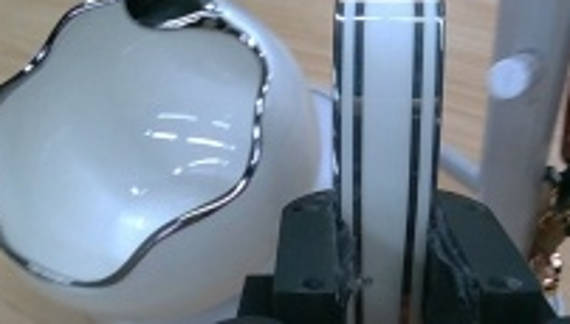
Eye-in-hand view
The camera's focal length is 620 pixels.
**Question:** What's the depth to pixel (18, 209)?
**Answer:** ~10.0 inches

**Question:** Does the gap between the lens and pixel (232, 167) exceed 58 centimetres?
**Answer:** No

